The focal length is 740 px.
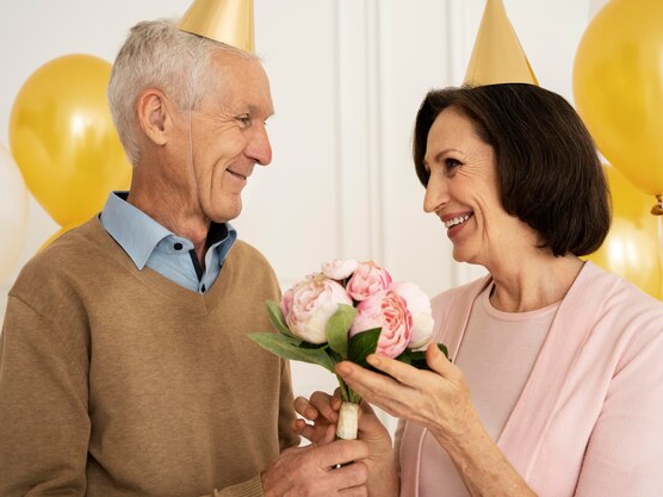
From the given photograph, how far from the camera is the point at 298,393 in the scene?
3253 mm

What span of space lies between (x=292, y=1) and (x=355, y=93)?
49 cm

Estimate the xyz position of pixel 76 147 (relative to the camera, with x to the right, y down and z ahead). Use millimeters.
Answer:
(-843, -336, 2443)

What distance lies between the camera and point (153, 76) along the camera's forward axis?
1.67 m

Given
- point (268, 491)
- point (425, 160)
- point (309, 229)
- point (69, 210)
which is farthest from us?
point (309, 229)

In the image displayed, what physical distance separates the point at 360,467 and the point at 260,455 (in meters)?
0.35

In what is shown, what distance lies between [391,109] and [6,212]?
1714 millimetres

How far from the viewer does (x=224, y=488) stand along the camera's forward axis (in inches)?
59.6

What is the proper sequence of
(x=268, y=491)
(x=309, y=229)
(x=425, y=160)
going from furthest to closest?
(x=309, y=229)
(x=425, y=160)
(x=268, y=491)

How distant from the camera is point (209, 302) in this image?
5.51 ft

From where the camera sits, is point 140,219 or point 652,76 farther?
point 652,76

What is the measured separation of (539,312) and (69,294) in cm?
99

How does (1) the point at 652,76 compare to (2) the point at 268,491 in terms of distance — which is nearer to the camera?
(2) the point at 268,491

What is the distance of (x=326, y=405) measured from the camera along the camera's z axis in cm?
152

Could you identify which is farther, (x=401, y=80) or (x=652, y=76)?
(x=401, y=80)

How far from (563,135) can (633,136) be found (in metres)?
0.72

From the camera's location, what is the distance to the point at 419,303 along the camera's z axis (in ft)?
4.10

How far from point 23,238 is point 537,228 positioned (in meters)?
1.67

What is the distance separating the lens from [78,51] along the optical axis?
3.15 metres

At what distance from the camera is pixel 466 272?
328 centimetres

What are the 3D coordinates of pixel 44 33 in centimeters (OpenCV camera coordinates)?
(-122, -91, 313)

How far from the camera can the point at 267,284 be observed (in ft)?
6.20

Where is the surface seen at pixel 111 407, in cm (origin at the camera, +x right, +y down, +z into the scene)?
(-44, 32, 148)
